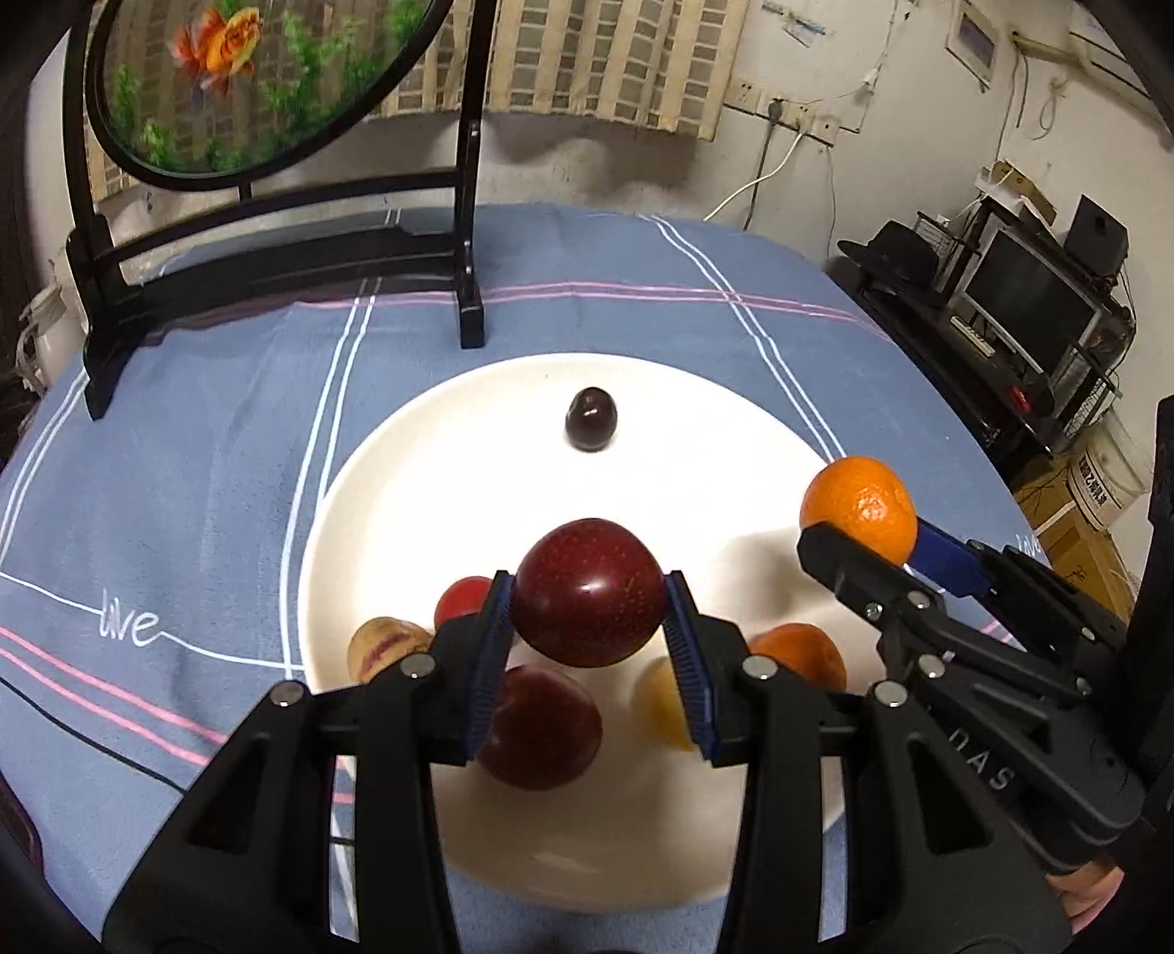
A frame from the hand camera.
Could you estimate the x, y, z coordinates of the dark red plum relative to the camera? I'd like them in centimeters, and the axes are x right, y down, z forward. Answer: (0.0, 2.8, 9.8)
